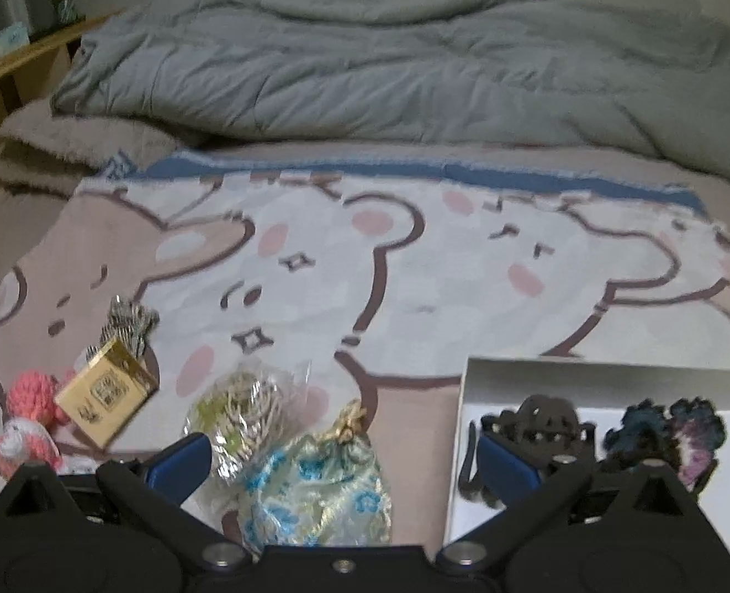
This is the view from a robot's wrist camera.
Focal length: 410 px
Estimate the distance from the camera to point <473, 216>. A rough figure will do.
43 centimeters

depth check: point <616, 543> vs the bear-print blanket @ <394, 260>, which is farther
the bear-print blanket @ <394, 260>

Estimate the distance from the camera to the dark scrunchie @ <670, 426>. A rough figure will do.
18 centimeters

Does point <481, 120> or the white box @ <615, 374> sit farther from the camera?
point <481, 120>

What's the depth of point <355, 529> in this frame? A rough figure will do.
20 centimeters

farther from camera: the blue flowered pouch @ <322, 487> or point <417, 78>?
point <417, 78>

